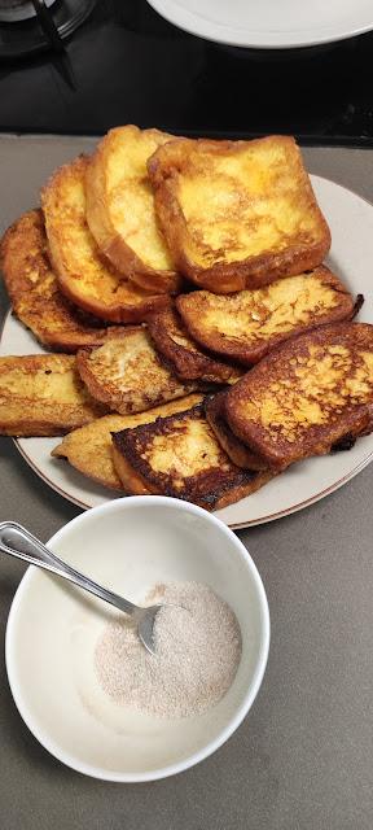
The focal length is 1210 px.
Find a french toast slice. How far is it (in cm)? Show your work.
Position in the image: (237, 210)
Endpoints: (148, 167), (325, 253)
Span in pixels = √((325 - 148)² + (253 - 167)²) = 197 px
Physical span ≈ 11.7 cm
Distance from the camera = focal length × physical span / span in pixels = 1210 × 11.7 / 197 = 71.9 cm
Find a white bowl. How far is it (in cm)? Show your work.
Position in the image: (80, 620)
Endpoints: (75, 768), (181, 503)
Span in pixels = √((181 - 75)² + (768 - 503)²) = 285 px
Physical span ≈ 13.7 cm
Distance from the camera = focal length × physical span / span in pixels = 1210 × 13.7 / 285 = 58.2 cm
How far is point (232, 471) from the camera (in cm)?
64.3
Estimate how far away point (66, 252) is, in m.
0.72
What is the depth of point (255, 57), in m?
0.88
